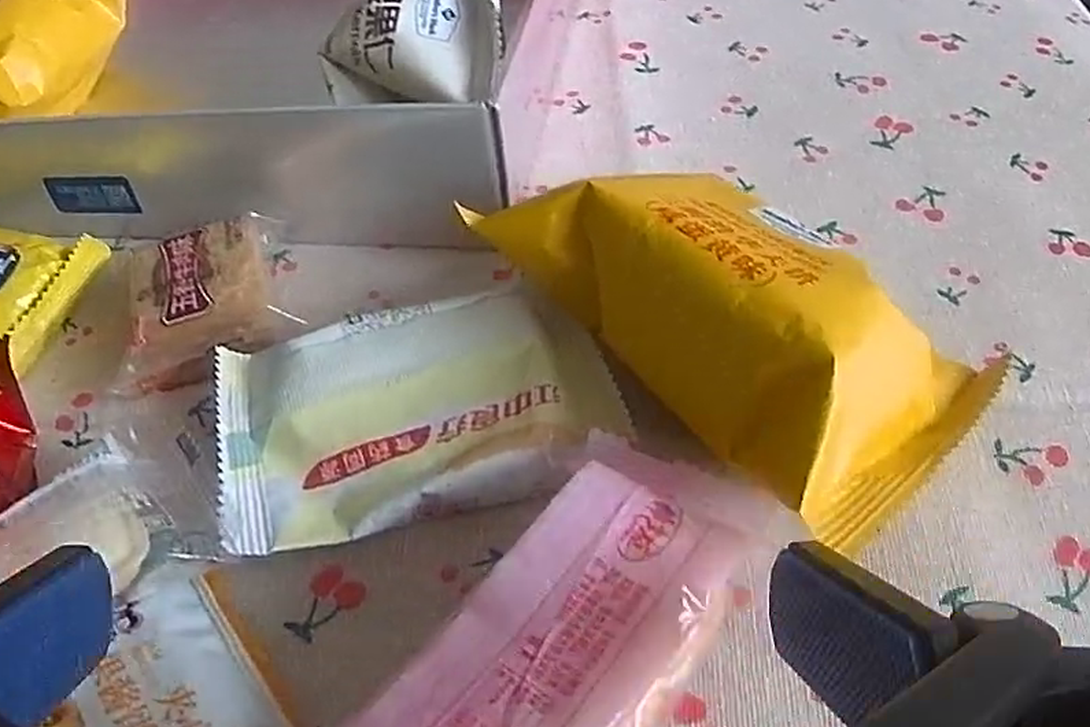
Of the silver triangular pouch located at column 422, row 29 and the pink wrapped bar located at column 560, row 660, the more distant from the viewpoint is the silver triangular pouch.
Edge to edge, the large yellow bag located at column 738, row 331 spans 4.3 cm.
